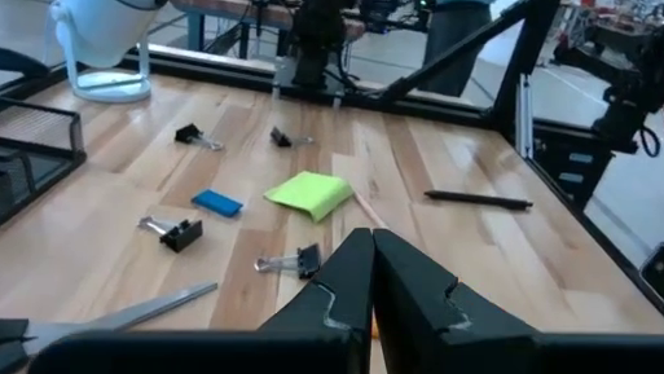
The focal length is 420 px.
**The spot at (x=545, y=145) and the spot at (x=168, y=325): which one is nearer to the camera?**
spot at (x=168, y=325)

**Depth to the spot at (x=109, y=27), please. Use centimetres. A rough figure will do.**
54

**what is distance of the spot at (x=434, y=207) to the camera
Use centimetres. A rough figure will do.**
49

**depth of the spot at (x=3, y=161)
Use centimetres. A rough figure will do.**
35

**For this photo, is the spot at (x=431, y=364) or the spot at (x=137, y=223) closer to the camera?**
spot at (x=431, y=364)

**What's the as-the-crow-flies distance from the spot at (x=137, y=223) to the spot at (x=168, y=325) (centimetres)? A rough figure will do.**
12

